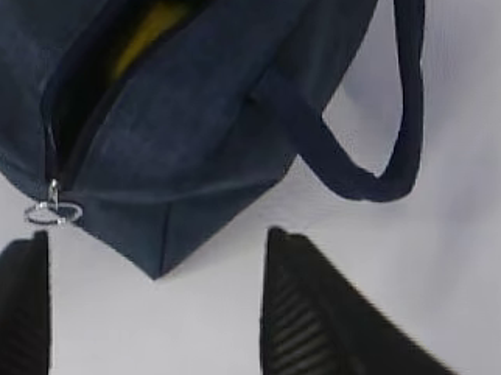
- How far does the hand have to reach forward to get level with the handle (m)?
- 0.179 m in the pointing direction.
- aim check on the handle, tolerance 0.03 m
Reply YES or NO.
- NO
